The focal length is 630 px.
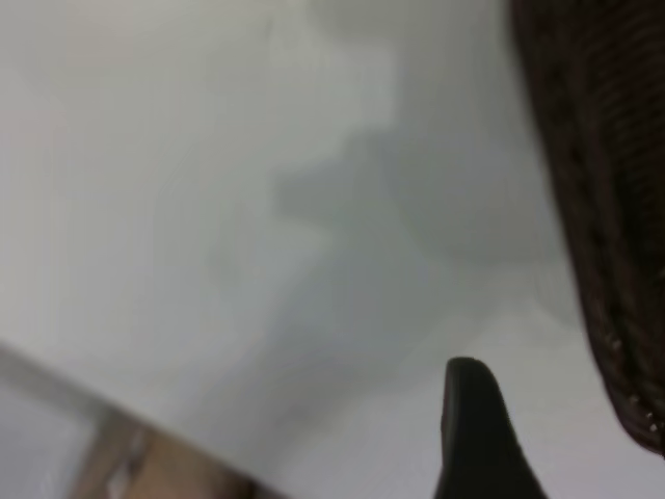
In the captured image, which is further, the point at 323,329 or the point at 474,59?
the point at 323,329

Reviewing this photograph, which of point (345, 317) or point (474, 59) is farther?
point (345, 317)

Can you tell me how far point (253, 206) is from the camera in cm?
29.7

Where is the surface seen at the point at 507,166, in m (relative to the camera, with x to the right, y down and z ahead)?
(0.074, -0.040, 0.280)

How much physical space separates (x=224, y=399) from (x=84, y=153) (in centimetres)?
13.8

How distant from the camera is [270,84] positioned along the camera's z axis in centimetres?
28.2

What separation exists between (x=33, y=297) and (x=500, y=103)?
0.796 feet

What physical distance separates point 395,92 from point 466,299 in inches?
3.94

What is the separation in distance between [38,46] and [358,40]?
0.475ft

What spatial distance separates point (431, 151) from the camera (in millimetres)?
282

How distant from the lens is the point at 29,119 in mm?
299

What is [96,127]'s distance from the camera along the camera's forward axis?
0.296m

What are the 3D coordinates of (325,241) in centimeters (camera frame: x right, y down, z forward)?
(-0.6, -0.7, 29.7)

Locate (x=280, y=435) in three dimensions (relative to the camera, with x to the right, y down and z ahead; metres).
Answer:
(-0.030, 0.091, 0.327)

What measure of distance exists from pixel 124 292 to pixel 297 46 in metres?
0.145

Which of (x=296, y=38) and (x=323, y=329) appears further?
(x=323, y=329)

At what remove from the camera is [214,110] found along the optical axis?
0.945ft

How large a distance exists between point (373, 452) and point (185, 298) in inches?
4.81

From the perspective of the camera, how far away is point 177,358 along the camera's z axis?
322 mm

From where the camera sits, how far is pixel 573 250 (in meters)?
0.285

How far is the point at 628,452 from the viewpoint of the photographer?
30.9 cm
